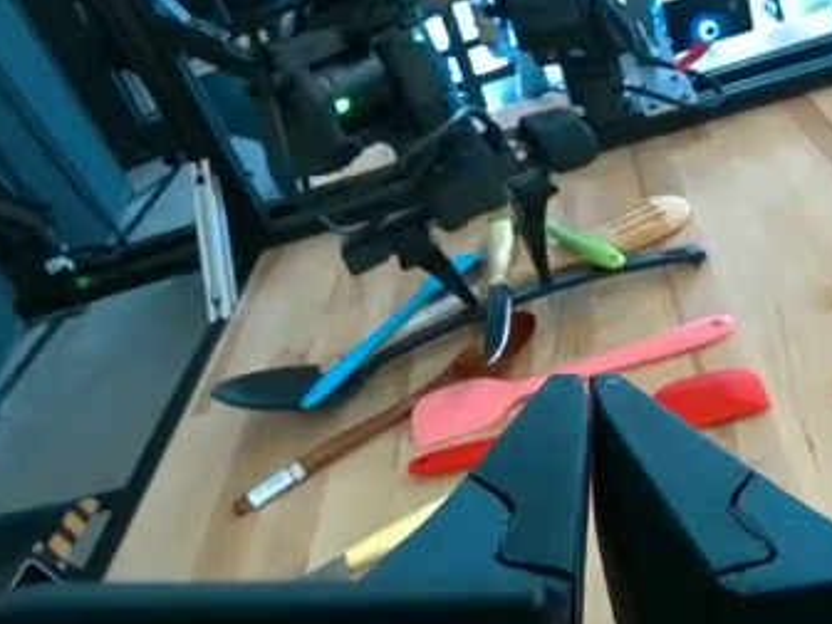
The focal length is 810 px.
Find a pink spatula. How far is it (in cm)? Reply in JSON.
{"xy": [459, 409], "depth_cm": 50.3}
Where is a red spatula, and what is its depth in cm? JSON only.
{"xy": [716, 397], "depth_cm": 44.5}
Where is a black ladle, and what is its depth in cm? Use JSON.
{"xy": [266, 392], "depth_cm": 54.1}
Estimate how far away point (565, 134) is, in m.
0.54
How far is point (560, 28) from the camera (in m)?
0.68
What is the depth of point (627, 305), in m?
0.55
